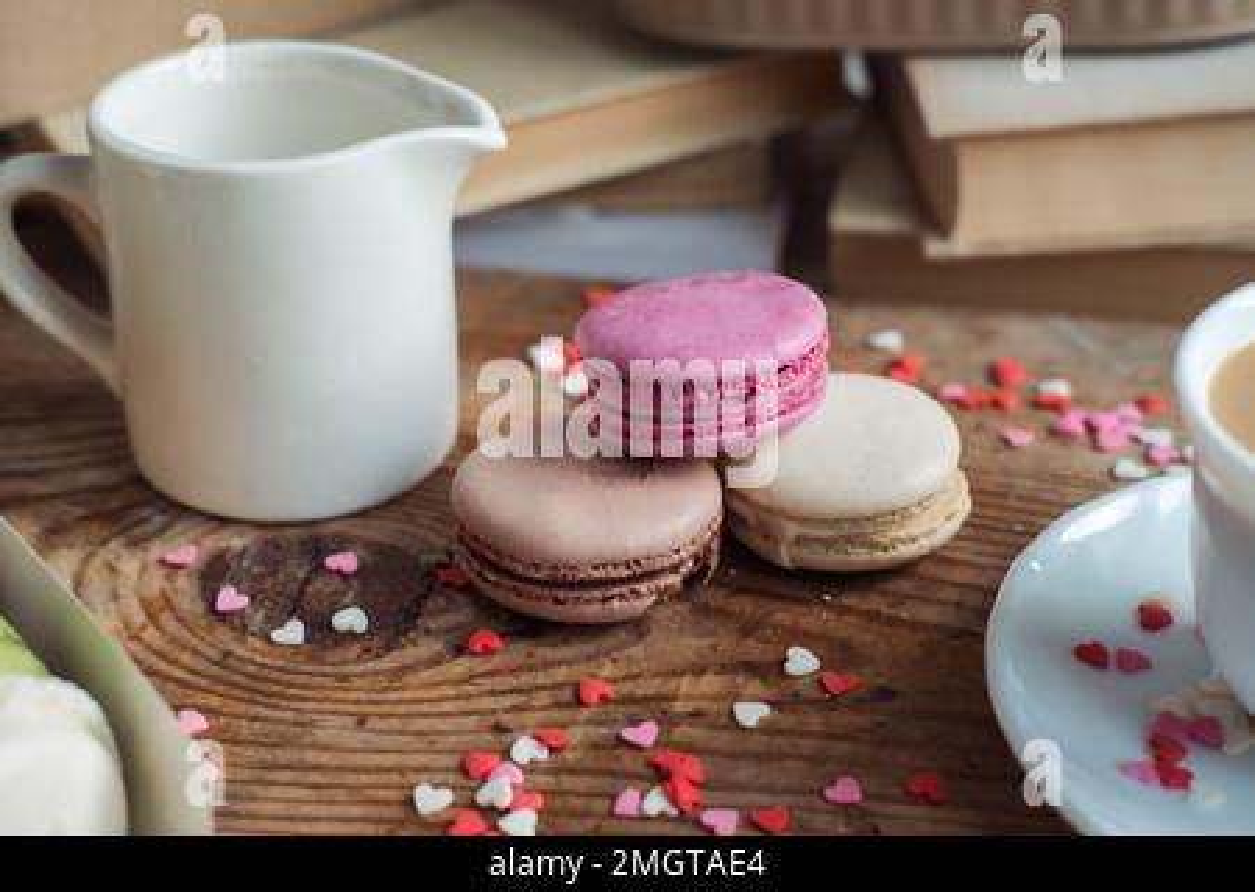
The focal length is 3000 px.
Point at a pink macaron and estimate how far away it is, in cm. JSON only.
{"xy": [704, 360], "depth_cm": 53.2}
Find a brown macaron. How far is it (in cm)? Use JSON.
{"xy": [587, 533], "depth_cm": 52.7}
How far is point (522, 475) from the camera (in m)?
0.54
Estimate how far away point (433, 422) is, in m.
0.57
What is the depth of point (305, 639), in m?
0.54
